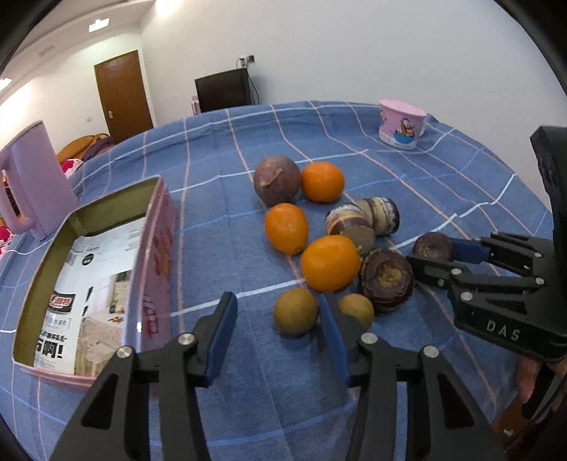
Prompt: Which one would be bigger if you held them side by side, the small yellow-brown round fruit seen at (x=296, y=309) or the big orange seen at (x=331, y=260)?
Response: The big orange.

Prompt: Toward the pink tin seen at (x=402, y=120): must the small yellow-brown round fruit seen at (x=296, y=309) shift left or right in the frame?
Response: Right.

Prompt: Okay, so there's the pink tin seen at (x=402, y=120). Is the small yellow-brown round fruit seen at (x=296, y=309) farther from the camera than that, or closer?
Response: Closer.

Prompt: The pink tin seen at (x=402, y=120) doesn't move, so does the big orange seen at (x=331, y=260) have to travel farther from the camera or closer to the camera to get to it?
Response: Farther.

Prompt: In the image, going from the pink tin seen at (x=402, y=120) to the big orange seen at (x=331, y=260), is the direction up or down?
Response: Down.

